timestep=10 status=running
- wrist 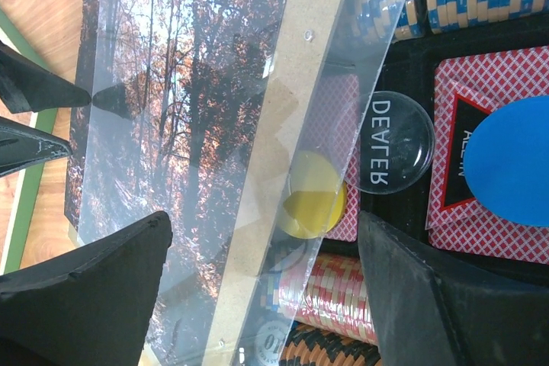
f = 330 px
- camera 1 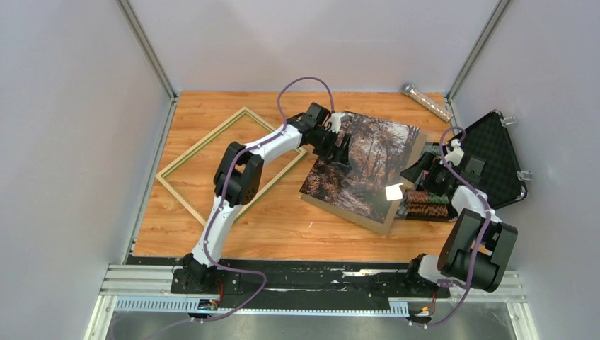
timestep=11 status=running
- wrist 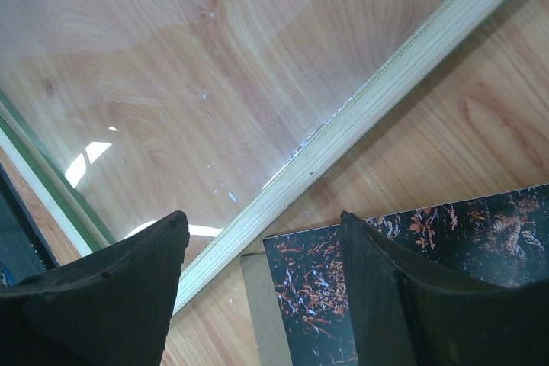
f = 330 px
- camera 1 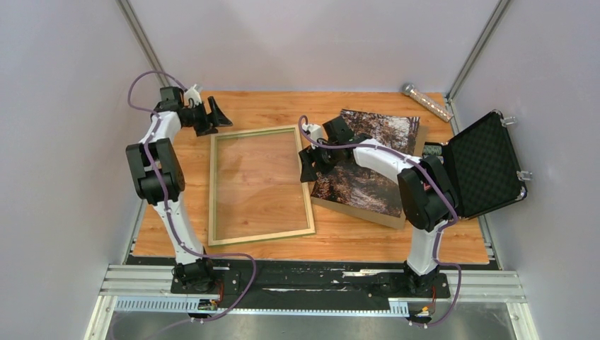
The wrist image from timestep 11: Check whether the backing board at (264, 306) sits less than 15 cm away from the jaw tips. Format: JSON {"value": true}
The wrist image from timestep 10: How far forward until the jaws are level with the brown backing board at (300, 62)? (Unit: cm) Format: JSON {"value_cm": 4.6}
